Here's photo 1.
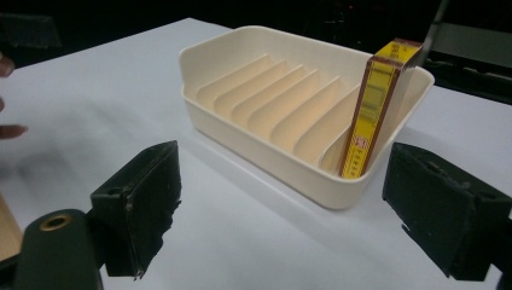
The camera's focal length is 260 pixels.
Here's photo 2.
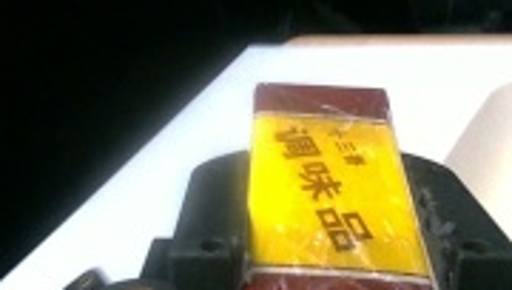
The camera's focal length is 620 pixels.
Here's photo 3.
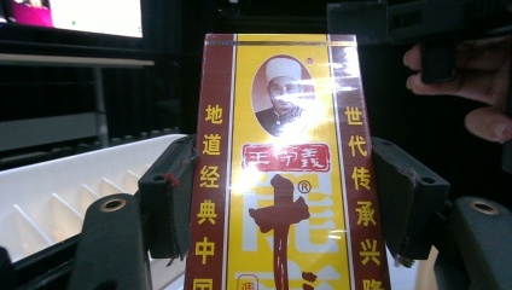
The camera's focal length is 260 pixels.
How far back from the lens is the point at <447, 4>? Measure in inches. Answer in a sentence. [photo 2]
Measured from the camera, the point at <447, 4> is 65.3in away.
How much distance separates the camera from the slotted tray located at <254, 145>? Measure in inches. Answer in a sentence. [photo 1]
In camera coordinates, the slotted tray located at <254, 145> has a depth of 9.9in.
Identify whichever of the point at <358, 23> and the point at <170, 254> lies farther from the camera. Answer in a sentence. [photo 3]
Out of the point at <358, 23> and the point at <170, 254>, the one further from the camera is the point at <358, 23>.
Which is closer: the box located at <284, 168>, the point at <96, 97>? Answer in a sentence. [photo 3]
Of the two, the box located at <284, 168> and the point at <96, 97>, the one nearest the camera is the box located at <284, 168>.
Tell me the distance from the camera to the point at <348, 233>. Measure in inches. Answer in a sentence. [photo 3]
Seen from the camera, the point at <348, 233> lies at a depth of 2.7in.
